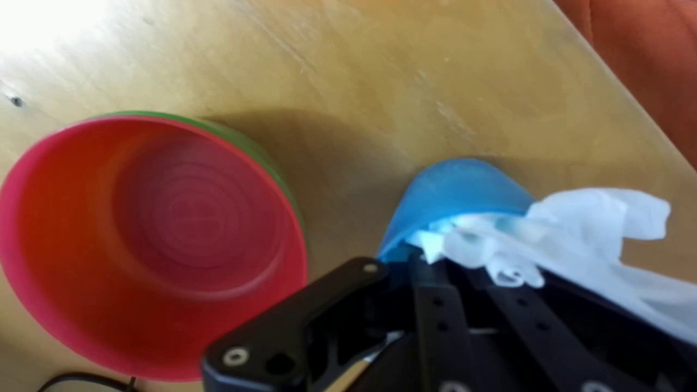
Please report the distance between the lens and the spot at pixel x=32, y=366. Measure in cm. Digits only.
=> 24.4
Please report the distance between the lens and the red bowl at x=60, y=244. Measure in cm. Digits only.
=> 17.3
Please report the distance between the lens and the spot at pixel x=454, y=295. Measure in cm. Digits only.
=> 10.0
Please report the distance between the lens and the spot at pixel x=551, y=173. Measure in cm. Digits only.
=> 20.1
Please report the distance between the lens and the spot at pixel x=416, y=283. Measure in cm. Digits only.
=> 11.1
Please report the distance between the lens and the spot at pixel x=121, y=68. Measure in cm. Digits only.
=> 18.0
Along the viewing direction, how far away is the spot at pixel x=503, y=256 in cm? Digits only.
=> 12.7
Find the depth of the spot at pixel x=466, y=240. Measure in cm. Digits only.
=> 13.6
